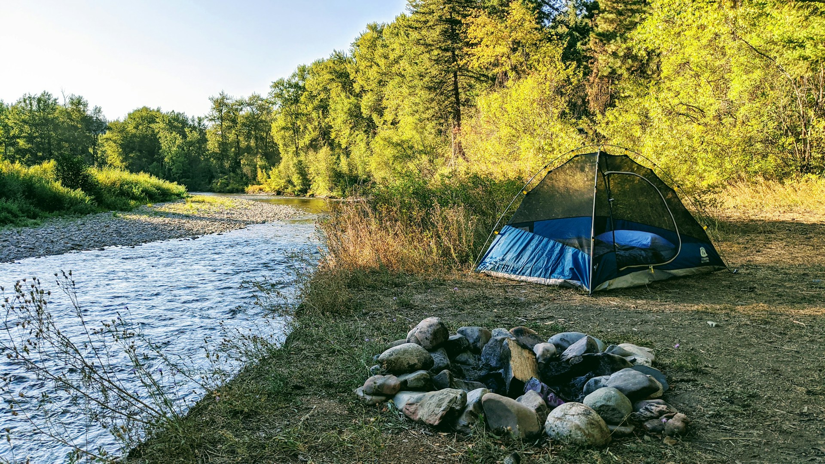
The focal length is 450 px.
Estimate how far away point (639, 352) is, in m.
4.191
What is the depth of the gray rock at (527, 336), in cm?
455.5
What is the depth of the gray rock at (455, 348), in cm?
446.9
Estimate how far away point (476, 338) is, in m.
4.598
